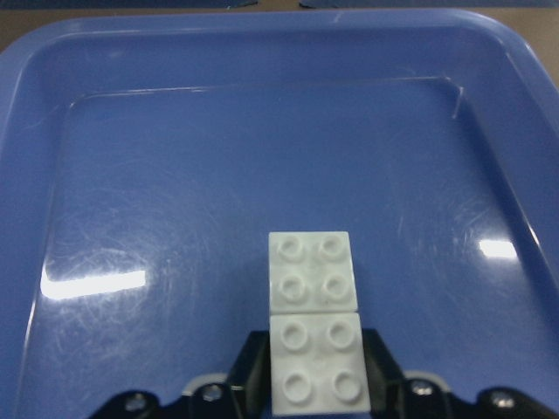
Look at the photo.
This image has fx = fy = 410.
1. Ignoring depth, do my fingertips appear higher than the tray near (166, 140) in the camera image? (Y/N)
N.
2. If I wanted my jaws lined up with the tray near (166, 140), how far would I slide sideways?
Roughly 7.0 centimetres to the left for the tray near (166, 140).
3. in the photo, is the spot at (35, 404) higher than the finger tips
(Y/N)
N.
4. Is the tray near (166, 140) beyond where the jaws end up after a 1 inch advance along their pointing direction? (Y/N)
Y
